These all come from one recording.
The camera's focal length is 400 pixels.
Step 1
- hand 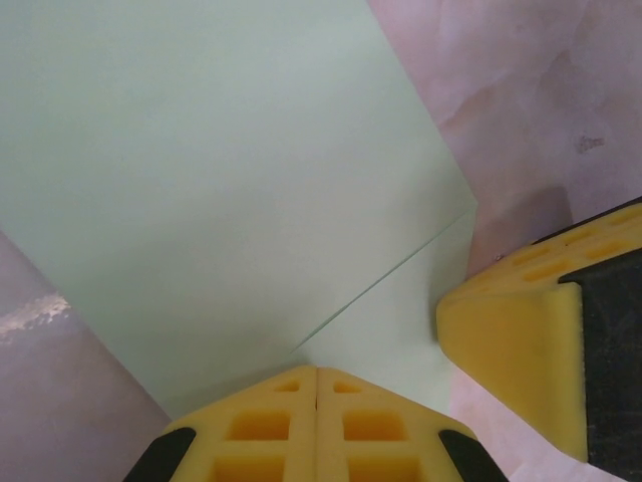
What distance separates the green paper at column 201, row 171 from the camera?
87 millimeters
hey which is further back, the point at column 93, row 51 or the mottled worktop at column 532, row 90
the mottled worktop at column 532, row 90
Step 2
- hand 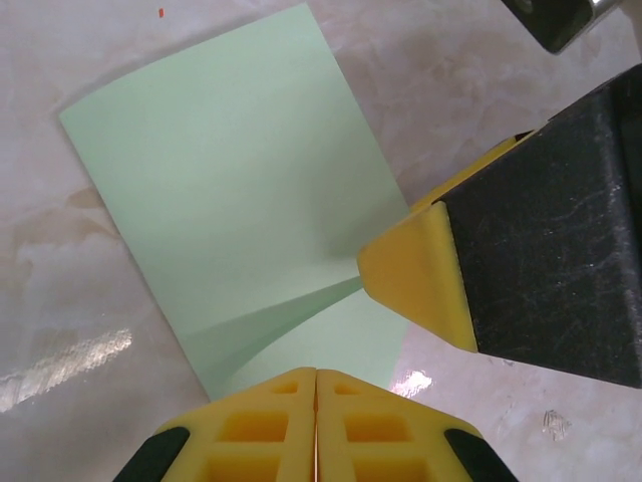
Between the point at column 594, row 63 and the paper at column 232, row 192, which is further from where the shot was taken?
the point at column 594, row 63
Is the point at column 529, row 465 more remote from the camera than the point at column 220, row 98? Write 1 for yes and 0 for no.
1
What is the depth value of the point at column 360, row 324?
164 millimeters
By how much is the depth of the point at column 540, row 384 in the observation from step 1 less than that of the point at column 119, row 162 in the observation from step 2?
69 millimeters
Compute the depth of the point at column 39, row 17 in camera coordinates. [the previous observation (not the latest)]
77 millimeters
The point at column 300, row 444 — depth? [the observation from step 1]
60 millimeters
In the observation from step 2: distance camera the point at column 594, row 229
69 millimeters
